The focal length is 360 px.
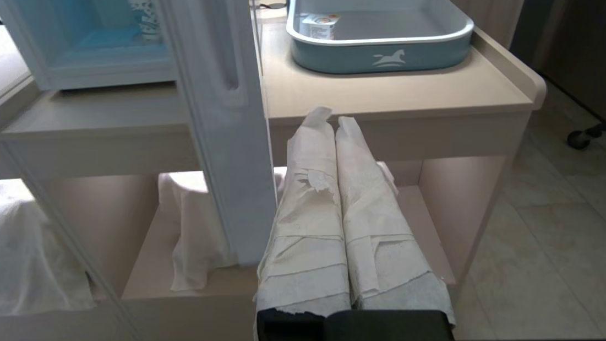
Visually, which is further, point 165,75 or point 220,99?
point 165,75

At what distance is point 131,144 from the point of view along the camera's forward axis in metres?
0.562

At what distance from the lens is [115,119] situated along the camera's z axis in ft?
1.826

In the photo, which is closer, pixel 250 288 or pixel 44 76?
pixel 44 76

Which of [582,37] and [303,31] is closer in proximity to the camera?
[303,31]

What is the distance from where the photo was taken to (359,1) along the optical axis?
2.883 ft

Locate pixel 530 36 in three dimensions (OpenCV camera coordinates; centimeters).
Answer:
(145.7, -85.7, 224.7)

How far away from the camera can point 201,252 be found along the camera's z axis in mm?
870

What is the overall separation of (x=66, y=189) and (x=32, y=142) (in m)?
0.166

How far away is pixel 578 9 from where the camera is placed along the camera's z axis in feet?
6.494

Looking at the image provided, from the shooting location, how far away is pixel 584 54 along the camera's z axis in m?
1.993

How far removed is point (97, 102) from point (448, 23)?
695 mm

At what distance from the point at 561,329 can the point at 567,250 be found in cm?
34.6

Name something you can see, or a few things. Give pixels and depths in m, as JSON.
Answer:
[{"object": "blue-grey tray", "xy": [382, 55], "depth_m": 0.617}]

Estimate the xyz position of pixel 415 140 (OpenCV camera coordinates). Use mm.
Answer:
(184, -50, 583)

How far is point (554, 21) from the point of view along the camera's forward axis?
2144 mm

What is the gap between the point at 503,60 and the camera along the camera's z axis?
614mm

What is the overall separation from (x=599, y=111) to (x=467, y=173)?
175.2cm
